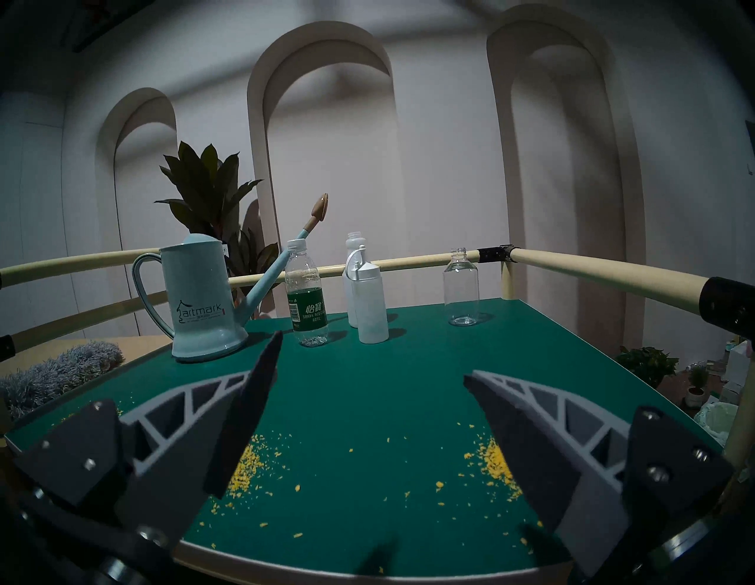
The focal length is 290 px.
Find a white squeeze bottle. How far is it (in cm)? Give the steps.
Position in the image: (365, 279)
Opposite edges: (353, 297), (383, 291)
Span in pixels = sqrt((383 - 353)^2 + (297 - 291)^2) = 31 px
Real span: about 5.0 cm
Distance from the camera = focal length * real span / span in pixels = 290 * 5.0 / 31 = 46.8 cm
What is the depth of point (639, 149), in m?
1.24
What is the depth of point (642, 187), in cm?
127.7
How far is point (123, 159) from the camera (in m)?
1.77
